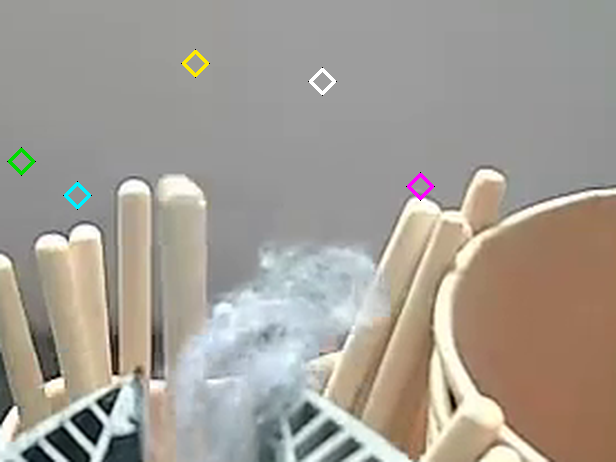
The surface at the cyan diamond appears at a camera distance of 40.0 cm.
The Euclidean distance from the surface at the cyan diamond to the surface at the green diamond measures 2.6 cm.
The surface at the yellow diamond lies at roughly 37.3 cm from the camera.
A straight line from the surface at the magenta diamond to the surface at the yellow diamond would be 10.5 cm long.
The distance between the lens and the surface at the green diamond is 38.8 cm.
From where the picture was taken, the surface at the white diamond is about 38.2 cm away.
